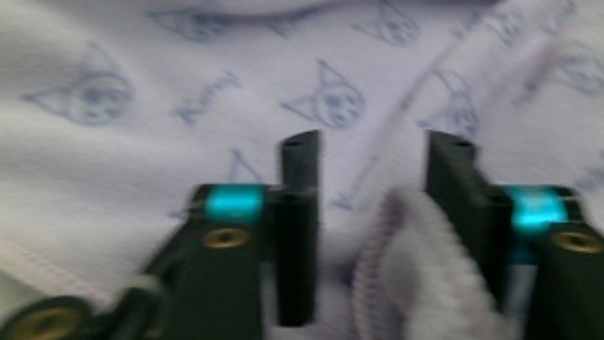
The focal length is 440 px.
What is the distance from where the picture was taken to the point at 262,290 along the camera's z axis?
6.2 centimetres

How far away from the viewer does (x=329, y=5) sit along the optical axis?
0.596ft

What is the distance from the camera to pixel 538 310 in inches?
2.72

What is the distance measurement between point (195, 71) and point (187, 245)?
99mm

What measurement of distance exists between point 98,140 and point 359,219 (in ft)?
0.26

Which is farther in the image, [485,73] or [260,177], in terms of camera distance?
[485,73]

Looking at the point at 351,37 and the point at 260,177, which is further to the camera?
the point at 351,37

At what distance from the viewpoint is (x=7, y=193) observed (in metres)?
0.10

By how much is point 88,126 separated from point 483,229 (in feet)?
0.38

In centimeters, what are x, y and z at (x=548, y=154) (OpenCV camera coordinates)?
(9.3, -0.6, 15.9)

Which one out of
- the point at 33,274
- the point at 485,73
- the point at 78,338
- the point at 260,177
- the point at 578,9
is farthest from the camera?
the point at 578,9

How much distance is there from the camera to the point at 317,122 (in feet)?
0.51

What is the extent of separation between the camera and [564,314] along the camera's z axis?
0.06 metres

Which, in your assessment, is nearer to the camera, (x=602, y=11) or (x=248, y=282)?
(x=248, y=282)

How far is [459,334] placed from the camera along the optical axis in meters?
0.07

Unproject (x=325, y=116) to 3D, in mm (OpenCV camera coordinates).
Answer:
(9, -19, 158)

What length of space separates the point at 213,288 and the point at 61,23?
11.0 cm

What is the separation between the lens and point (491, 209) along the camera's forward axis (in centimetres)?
7.6

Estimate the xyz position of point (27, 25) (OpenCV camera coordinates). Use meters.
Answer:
(-0.076, -0.040, 0.124)

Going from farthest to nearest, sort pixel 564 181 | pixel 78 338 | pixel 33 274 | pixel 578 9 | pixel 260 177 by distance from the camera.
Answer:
pixel 578 9 > pixel 564 181 > pixel 260 177 > pixel 33 274 > pixel 78 338

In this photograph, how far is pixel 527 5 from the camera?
197 millimetres

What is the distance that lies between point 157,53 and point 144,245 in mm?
85

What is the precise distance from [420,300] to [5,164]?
104 mm
